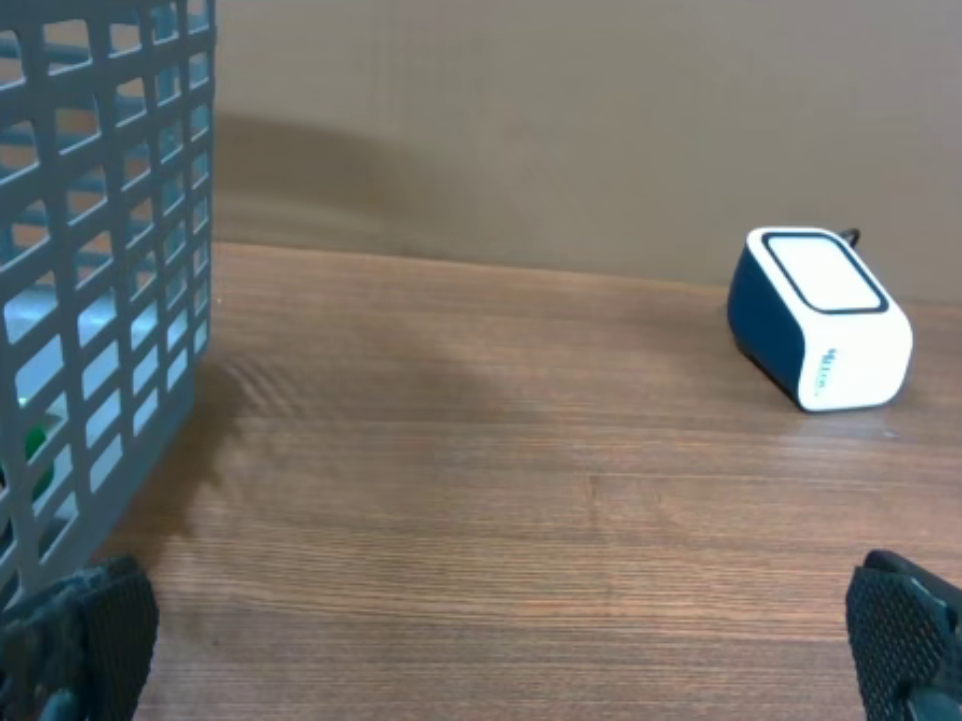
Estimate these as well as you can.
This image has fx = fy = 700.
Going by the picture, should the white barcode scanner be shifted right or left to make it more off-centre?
right
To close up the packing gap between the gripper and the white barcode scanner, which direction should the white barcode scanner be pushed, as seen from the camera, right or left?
left
